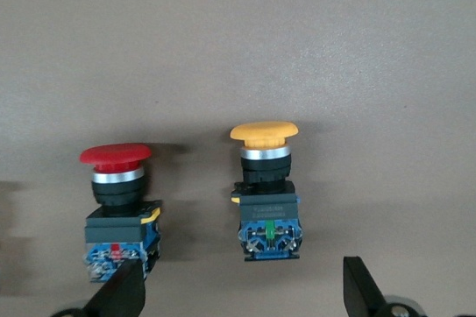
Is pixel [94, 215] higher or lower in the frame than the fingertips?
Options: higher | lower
higher

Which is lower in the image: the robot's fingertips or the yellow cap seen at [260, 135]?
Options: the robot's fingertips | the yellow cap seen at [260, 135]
the robot's fingertips

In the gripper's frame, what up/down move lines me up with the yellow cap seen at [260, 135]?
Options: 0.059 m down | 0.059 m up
0.059 m up

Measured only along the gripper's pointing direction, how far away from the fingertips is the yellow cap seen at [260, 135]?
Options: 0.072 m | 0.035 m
0.035 m

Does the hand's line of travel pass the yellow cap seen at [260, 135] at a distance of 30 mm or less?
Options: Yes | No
No

